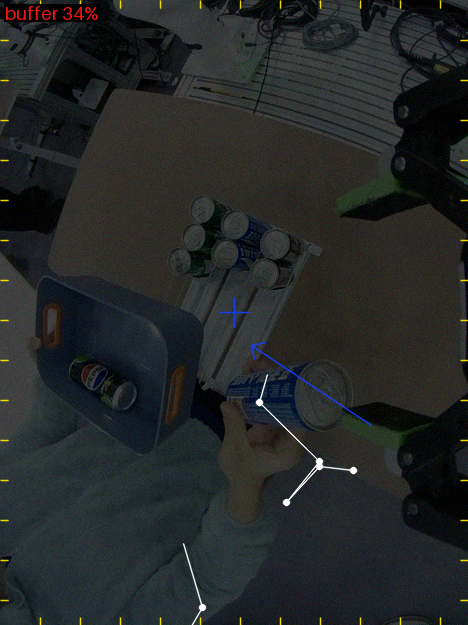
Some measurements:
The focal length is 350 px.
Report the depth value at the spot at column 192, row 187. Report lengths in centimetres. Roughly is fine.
77 centimetres.

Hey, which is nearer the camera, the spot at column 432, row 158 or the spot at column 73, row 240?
The spot at column 432, row 158.

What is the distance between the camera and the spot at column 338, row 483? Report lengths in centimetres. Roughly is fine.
156 centimetres.

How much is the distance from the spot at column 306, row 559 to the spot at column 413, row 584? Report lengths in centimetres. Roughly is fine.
68 centimetres.

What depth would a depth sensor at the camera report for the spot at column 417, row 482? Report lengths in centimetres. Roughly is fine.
9 centimetres.

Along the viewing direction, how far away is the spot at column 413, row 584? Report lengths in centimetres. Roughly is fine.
137 centimetres.

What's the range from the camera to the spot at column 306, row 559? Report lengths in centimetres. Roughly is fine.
164 centimetres.

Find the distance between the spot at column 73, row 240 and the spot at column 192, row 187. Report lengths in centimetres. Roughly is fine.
42 centimetres.

